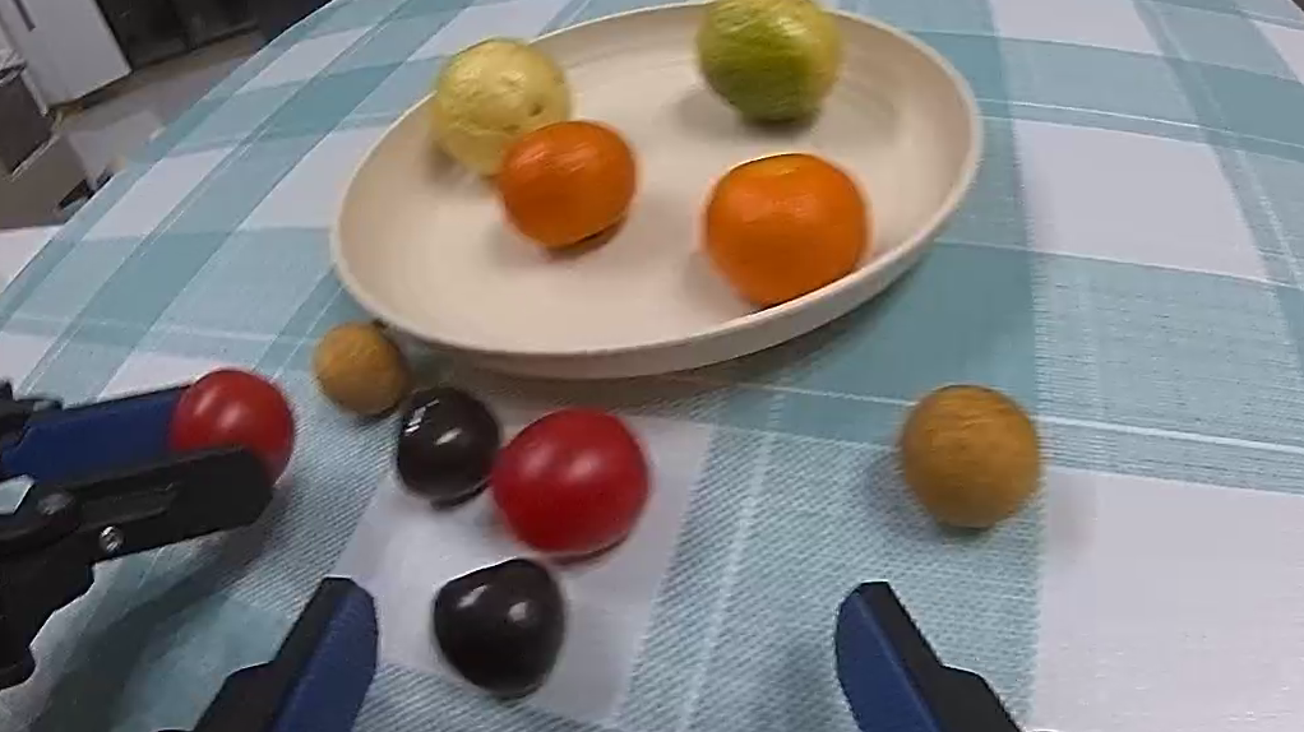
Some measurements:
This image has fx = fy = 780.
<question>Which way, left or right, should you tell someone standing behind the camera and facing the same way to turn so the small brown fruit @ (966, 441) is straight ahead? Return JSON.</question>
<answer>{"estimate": "right"}</answer>
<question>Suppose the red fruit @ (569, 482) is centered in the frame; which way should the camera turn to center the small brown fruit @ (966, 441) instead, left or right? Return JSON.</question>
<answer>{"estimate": "right"}</answer>
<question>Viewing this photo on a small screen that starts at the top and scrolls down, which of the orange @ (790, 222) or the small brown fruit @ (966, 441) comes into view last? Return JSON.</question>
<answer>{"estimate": "the small brown fruit"}</answer>
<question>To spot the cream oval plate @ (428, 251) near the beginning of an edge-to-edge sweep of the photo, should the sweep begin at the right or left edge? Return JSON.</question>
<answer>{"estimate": "left"}</answer>
